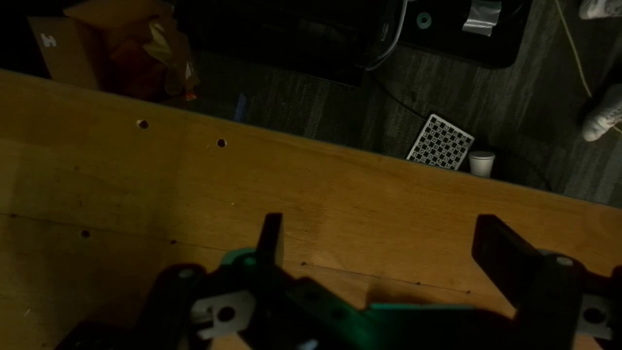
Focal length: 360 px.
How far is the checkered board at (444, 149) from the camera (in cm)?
151.8
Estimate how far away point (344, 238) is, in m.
0.414
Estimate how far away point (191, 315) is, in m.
0.095
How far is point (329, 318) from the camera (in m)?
0.083
